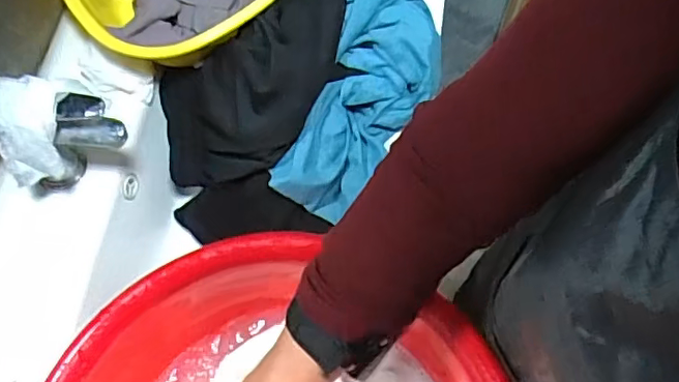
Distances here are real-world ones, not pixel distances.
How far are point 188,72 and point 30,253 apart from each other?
267 millimetres

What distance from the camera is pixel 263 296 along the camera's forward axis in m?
0.56

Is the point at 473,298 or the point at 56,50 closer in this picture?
the point at 473,298

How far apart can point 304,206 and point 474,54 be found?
0.48 meters

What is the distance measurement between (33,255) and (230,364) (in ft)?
0.82

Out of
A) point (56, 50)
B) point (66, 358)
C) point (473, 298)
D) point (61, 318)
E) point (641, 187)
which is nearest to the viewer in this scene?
point (641, 187)

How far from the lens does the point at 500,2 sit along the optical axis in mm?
870

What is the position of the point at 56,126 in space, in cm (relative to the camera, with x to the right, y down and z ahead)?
(-25.7, -5.9, 53.5)

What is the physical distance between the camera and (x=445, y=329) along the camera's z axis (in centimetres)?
46.0

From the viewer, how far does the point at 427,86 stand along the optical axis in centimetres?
62.1

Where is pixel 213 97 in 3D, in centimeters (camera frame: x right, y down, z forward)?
(-14.3, -10.7, 66.4)

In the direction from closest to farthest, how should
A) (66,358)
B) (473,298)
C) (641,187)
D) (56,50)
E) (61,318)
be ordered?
(641,187), (66,358), (473,298), (61,318), (56,50)

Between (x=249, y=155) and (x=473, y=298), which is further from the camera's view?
(x=249, y=155)

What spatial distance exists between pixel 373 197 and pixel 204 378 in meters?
0.30

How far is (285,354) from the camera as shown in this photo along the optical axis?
1.364 feet

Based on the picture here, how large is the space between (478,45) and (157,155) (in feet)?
1.82

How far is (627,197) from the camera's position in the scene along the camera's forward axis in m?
0.23

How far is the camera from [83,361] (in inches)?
18.67

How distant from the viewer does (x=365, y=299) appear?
14.70 inches

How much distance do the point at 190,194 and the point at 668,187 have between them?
2.211 feet

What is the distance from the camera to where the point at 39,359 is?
0.59 m

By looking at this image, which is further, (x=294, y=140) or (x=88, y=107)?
(x=294, y=140)

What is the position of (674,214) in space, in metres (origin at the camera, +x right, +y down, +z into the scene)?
(0.121, 0.008, 0.208)
